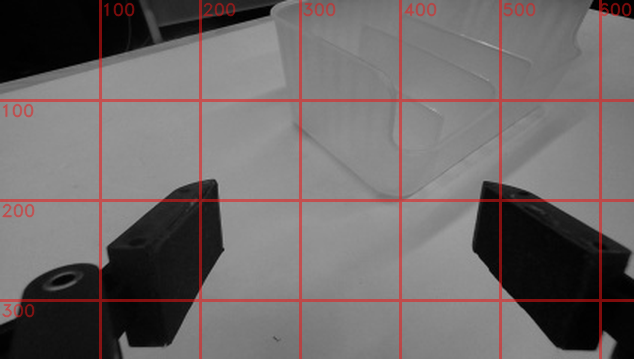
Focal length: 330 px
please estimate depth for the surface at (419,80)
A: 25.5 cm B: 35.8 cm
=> A: 25.5 cm
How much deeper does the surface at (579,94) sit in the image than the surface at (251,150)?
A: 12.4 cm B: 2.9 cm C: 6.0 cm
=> C: 6.0 cm
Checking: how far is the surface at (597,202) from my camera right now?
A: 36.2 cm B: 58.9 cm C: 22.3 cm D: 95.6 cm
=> C: 22.3 cm
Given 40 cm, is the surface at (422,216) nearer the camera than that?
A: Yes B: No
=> A: Yes
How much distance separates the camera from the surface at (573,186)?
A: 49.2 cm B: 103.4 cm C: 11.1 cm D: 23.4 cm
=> D: 23.4 cm
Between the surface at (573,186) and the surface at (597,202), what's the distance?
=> 1.7 cm
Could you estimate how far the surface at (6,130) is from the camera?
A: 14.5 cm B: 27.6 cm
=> B: 27.6 cm
